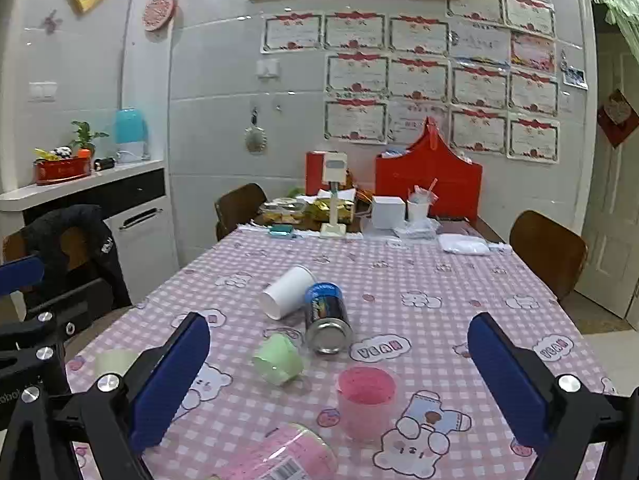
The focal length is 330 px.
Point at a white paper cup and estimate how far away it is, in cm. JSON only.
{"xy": [281, 298], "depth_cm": 51.0}
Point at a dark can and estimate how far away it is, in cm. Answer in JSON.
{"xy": [328, 329], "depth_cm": 42.6}
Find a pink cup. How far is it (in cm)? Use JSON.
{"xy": [366, 391], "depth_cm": 32.1}
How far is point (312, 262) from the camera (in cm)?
75.8
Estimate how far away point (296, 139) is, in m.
1.414
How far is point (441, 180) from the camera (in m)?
1.163
